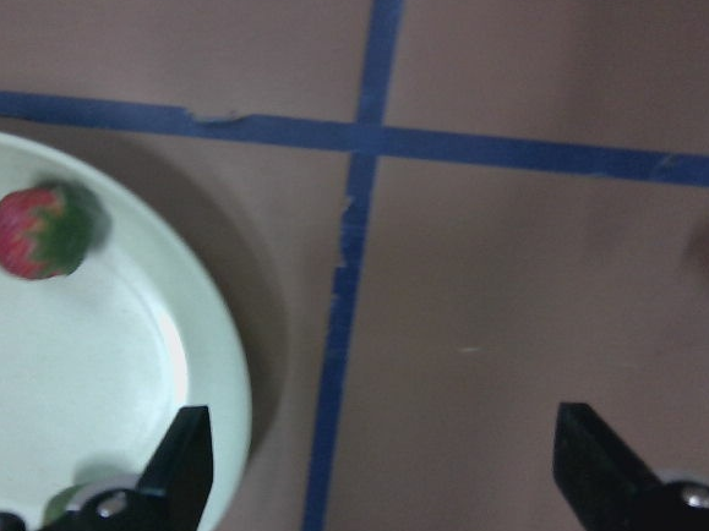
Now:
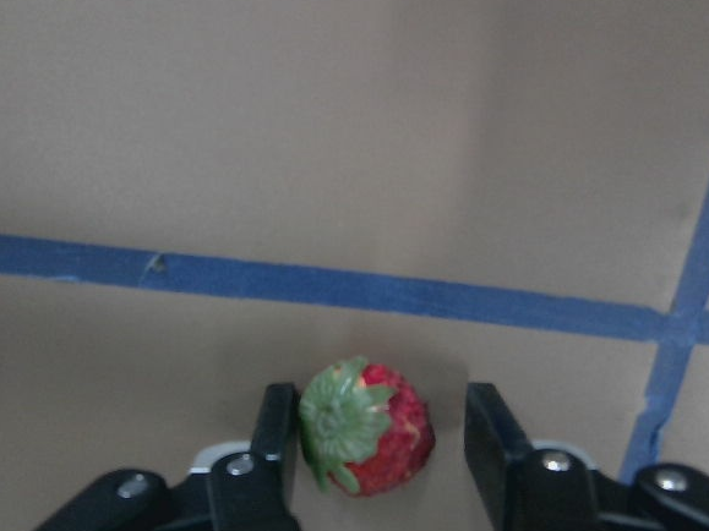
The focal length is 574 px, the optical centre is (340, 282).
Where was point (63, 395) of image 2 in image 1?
[568, 265]
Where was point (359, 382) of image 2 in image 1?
out of view
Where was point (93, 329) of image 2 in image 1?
[601, 215]
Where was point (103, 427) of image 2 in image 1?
[592, 290]
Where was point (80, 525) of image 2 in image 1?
on the gripper
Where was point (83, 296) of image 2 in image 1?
[599, 190]
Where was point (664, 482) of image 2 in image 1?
on the gripper
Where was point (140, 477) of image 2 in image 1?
on the gripper
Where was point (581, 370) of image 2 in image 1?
out of view
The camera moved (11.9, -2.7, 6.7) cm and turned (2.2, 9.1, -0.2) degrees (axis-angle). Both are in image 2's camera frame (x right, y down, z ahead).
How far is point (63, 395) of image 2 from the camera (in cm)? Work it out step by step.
Same point in image 1: (568, 265)
Lens distortion: small
Corrected for the turn = (568, 265) rotated by (-2.2, -9.1, 0.2) degrees = (468, 288)
Disparity in x = 468 - 63 = 405 px
Pixels from centre = 468 - 340 = 128 px
Depth = (focal length * move right - pixels from centre * move ahead) / disparity = (574 * 11.9 - 128 * 6.7) / 405 = (6830.6 - 857.6) / 405 = 5973 / 405 = 14.7 cm
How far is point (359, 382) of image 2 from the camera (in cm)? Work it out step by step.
Same point in image 1: out of view, so can't triangulate
Estimated depth: about 13.1 cm
